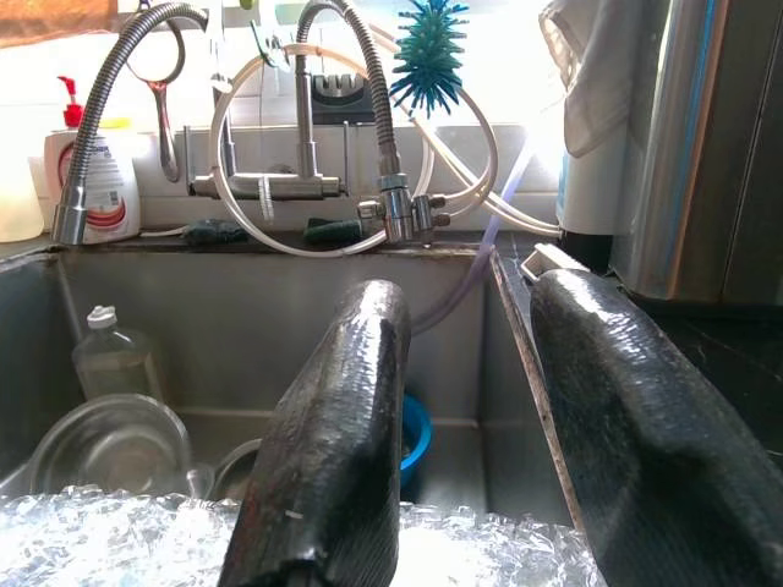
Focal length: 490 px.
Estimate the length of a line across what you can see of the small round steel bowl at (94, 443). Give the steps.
Actual size ≈ 13.0 cm
Opposite edges: (41, 442), (189, 445)
Size in pixels = √((189 − 41)² + (445 − 442)²) = 148 px
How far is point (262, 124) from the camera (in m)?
0.57
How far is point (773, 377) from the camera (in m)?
0.25
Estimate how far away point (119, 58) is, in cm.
41.8
